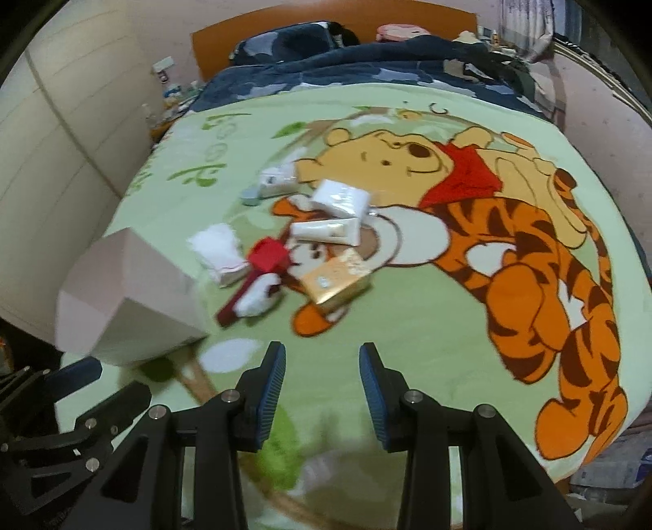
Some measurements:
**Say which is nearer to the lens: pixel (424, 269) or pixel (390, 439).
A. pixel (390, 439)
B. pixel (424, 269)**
A.

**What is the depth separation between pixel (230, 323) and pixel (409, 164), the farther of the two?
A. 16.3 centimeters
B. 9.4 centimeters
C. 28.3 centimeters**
B.

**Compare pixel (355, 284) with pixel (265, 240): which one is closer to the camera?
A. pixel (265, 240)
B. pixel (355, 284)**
B.

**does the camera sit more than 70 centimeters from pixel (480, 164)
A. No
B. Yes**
A.

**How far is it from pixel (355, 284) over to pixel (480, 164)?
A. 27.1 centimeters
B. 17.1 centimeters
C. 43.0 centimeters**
C.

